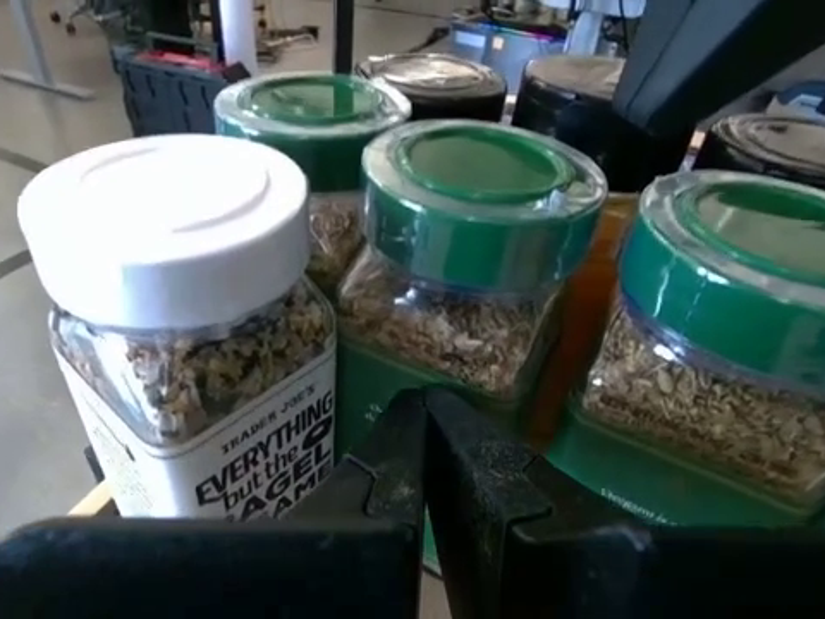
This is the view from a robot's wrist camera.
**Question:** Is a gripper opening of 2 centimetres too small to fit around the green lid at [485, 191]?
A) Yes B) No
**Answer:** A)

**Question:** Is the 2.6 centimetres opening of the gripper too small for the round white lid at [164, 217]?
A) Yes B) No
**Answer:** A)

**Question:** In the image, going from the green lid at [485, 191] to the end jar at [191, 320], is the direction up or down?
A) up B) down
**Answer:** B)

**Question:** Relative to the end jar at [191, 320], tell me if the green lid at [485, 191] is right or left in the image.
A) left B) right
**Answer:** B)

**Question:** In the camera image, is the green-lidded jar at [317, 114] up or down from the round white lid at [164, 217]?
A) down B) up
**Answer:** B)

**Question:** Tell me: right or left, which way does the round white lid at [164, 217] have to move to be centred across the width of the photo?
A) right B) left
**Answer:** A)

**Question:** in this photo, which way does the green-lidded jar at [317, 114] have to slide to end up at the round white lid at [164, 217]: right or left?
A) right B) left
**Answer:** B)

